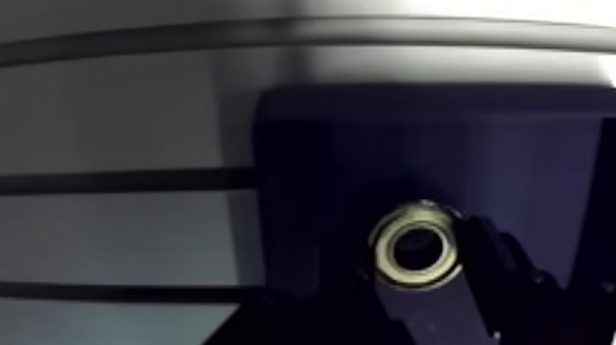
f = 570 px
What's the camera depth reading for the bearing @ x=419, y=242? Reply in plain English.
181 millimetres.
Give the 3D distance separating the spot at pixel x=30, y=272 and the bearing @ x=419, y=242. Reply in plain English.
Best guess: 155 millimetres.
The spot at pixel x=528, y=236 or the spot at pixel x=277, y=15: which one is farther away from the camera? Reply in plain English.
I'd go with the spot at pixel x=528, y=236.
What's the straight distance from the spot at pixel x=528, y=236 over to the spot at pixel x=168, y=190? Reply in plain English.
Best guess: 131 millimetres.
Is the spot at pixel x=30, y=272 in front of the spot at pixel x=263, y=100, as seen from the camera?
No
Find the real distance, not the image one, between the spot at pixel x=568, y=140 and the spot at pixel x=355, y=152. Reply in plain English.
Close to 74 millimetres.
I need to know: is the spot at pixel x=355, y=152 over 110 millimetres from the camera?
Yes
